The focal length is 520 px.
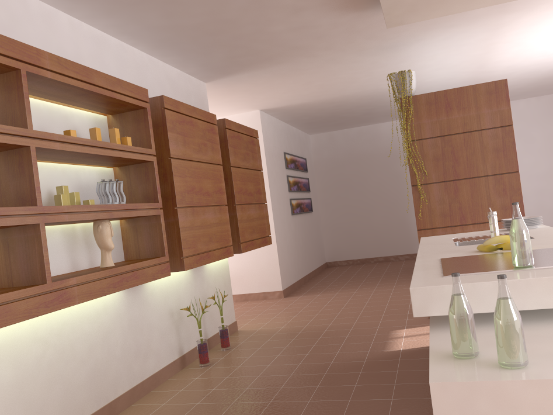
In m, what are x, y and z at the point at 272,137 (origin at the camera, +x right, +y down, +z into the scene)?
(-0.06, -0.98, 7.26)

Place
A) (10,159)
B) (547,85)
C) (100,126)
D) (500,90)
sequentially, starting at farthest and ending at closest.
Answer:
(547,85)
(500,90)
(100,126)
(10,159)

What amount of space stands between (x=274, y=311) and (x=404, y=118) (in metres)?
2.67

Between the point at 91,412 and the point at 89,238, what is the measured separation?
100 centimetres

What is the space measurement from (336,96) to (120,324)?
4.28 meters

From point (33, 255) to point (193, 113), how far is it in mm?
1951

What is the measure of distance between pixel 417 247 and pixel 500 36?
493 centimetres

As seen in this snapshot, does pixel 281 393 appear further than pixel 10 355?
Yes

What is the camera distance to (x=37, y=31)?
2957 mm

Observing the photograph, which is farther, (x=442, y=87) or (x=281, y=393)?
(x=442, y=87)

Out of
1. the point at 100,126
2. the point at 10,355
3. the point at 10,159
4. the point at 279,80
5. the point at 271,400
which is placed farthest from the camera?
the point at 279,80

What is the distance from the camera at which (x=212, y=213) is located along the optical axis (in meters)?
4.05

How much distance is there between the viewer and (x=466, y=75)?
6.32 m

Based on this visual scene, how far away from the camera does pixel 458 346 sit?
1.40 meters

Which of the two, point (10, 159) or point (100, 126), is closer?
point (10, 159)

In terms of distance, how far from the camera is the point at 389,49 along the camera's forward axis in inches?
191

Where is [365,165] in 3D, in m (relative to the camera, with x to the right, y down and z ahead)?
(1.62, -0.76, 9.43)

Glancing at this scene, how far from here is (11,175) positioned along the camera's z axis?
2.31 metres

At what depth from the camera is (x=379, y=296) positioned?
6.06 meters

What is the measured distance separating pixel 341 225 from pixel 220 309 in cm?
541

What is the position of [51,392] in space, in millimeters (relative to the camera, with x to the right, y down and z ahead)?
(-1172, 964, 2709)

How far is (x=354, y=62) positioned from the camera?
16.9ft

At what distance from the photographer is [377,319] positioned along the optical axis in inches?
192
